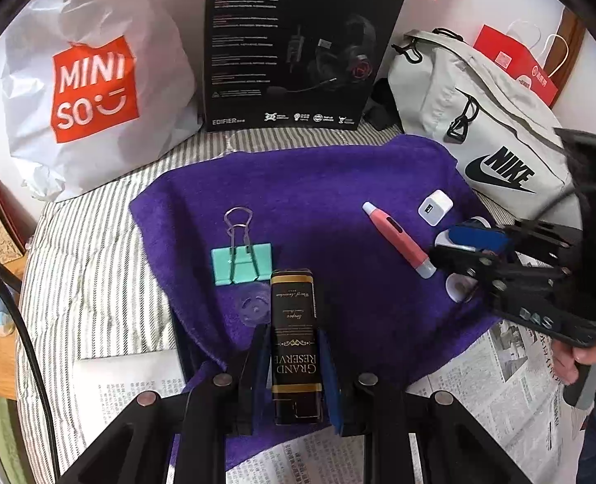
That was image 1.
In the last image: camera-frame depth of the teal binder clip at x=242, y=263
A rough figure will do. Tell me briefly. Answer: Looks like 174 millimeters.
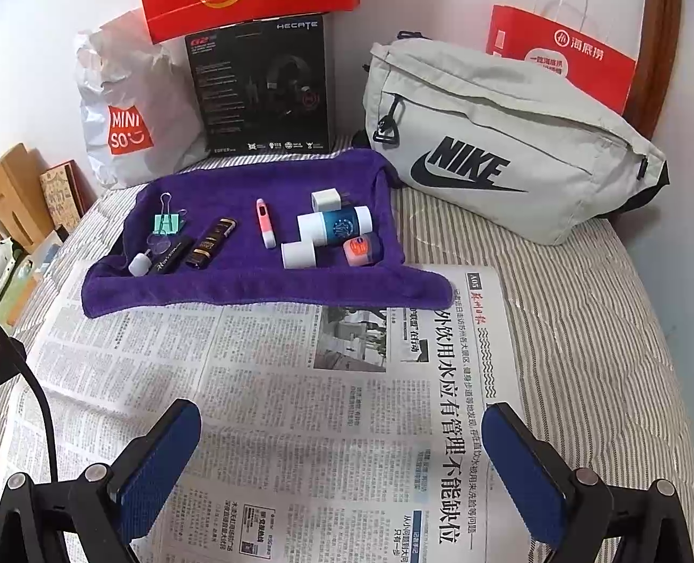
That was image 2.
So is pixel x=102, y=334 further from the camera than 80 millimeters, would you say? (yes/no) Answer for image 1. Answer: Yes.
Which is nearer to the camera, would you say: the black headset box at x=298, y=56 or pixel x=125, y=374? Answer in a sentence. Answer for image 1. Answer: It looks like pixel x=125, y=374 is nearer.
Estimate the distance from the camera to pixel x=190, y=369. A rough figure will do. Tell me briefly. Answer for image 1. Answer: About 116 millimeters from the camera.
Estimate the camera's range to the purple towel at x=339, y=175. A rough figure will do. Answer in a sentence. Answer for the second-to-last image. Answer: The depth is 250 millimeters.
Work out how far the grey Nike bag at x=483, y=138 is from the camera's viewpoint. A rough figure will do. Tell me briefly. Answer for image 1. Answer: Roughly 251 millimeters.
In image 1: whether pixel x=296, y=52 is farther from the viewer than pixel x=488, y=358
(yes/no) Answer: Yes.
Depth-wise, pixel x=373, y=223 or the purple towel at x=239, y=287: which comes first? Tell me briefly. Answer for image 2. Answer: Should be the purple towel at x=239, y=287.
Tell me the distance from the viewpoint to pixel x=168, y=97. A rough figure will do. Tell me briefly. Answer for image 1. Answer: About 195 millimeters from the camera.
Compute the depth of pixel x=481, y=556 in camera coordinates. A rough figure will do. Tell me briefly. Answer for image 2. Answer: Estimated at 158 millimeters.
